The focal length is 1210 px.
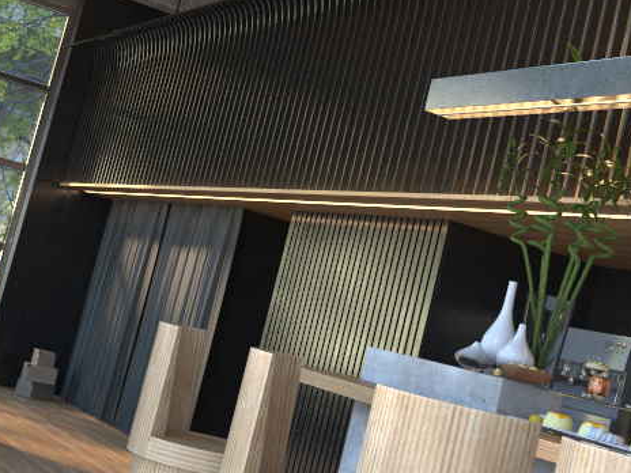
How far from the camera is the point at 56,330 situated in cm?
1234

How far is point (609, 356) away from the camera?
6684 millimetres

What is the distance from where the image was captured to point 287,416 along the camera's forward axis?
4143 mm

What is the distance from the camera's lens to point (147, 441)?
14.6 ft

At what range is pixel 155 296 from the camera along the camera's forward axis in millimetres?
10688

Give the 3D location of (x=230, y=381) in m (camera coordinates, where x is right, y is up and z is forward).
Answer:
(-0.67, -1.16, 9.85)

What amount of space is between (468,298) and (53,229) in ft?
20.2

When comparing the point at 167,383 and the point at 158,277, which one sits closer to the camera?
the point at 167,383

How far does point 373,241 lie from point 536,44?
225cm

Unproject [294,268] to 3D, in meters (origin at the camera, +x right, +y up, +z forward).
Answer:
(-0.14, -0.23, 8.70)

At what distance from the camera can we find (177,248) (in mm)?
10559

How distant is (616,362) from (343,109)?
2.30 m

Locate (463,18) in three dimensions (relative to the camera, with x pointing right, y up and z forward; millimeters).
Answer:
(810, 1203, 6572)

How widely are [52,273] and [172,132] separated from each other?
113 inches

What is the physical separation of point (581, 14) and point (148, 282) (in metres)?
6.09

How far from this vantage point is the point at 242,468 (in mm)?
3740

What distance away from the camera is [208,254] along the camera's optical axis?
9.88 meters

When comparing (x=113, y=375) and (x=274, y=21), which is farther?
(x=113, y=375)

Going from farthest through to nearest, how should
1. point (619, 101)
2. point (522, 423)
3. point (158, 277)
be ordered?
point (158, 277)
point (619, 101)
point (522, 423)

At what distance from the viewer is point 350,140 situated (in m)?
7.43

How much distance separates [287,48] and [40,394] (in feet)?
15.7

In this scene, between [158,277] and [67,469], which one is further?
[158,277]

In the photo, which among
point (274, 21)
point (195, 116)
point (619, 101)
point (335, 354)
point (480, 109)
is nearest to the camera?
point (619, 101)
